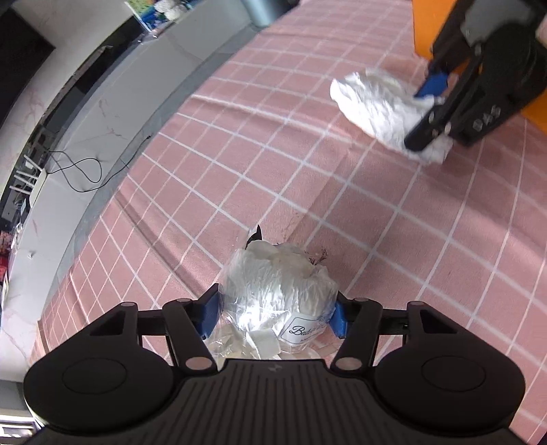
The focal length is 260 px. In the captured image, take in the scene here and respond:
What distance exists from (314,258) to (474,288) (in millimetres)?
126

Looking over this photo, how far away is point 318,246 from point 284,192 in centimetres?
5.7

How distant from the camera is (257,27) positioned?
1.12 metres

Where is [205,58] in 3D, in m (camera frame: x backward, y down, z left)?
(-1.159, -0.960, 0.388)

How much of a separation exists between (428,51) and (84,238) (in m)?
1.44

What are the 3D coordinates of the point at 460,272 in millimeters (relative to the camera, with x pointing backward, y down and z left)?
(-145, 31, -133)

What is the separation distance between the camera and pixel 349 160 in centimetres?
20.7

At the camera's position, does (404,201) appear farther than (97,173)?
No

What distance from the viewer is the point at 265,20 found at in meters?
1.05

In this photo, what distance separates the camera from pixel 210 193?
0.820ft

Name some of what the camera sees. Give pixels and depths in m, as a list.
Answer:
- pink checked tablecloth (239, 164): 0.249 m

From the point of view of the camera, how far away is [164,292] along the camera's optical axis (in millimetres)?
228

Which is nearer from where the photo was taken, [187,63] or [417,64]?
[417,64]

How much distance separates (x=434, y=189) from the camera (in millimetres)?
172

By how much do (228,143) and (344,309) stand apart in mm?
222

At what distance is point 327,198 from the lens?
0.20m

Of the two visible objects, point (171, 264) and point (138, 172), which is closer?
point (171, 264)

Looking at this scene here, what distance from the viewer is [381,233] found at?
177 millimetres
